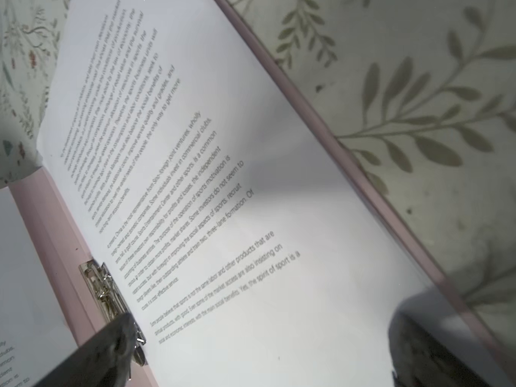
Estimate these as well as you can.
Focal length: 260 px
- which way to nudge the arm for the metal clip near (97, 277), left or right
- Left
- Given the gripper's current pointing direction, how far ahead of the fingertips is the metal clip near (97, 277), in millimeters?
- About 106 mm
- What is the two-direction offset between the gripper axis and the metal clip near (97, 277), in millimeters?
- Left 145 mm / down 84 mm
